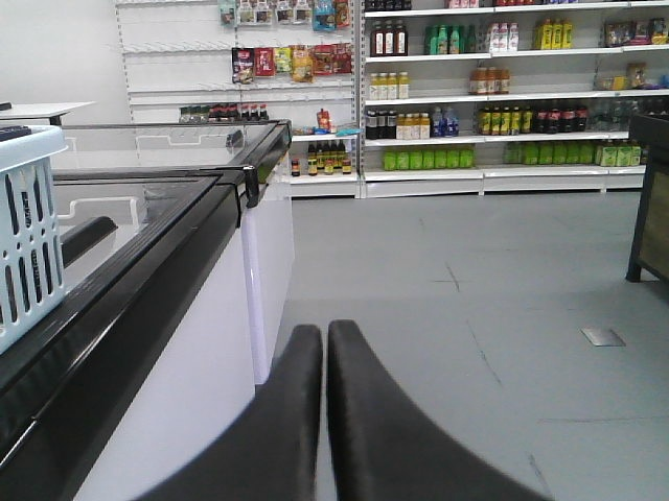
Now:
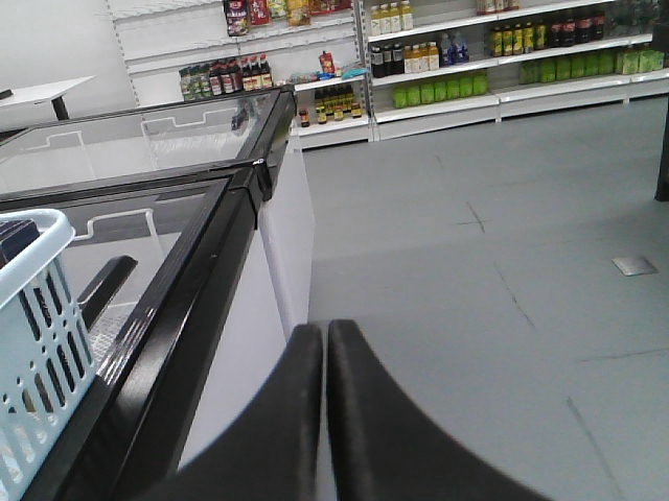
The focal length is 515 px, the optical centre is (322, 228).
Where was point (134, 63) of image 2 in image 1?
[137, 95]
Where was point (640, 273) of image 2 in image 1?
[608, 345]
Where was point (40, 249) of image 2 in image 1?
[31, 144]
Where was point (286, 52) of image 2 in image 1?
[286, 105]
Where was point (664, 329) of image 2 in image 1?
[628, 400]
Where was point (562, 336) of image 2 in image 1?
[528, 397]
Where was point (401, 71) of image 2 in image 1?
[393, 136]
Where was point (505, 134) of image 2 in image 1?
[487, 206]
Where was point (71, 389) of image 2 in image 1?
[37, 300]
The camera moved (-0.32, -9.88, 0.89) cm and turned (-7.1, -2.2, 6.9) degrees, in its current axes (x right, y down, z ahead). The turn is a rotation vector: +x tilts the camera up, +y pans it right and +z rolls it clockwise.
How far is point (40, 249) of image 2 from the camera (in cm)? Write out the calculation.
In image 1: (31, 144)
Lens distortion: small
Without the rotation = (31, 144) rotated by (7.1, 2.2, -6.9) degrees = (38, 114)
Disparity in y = 114 - 249 = -135 px
Pixels from centre = 114 - 228 = -114 px
Depth = (focal length · move down - pixels from centre · move ahead) / disparity = (515 · (-9.88) - (-114) · 0.89) / (-135) = (-5088.2 - (-101.46)) / (-135) = -4986.74 / (-135) = 36.9 cm
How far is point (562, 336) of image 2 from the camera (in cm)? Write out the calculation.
In image 1: (528, 397)
Lens distortion: small
Without the rotation = (528, 397) rotated by (7.1, 2.2, -6.9) degrees = (560, 305)
Disparity in y = 305 - 336 = -31 px
Pixels from centre = 305 - 228 = 77 px
Depth = (focal length · move down - pixels from centre · move ahead) / disparity = (515 · (-9.88) - 77 · 0.89) / (-31) = (-5088.2 - 68.53) / (-31) = -5156.73 / (-31) = 166.3 cm
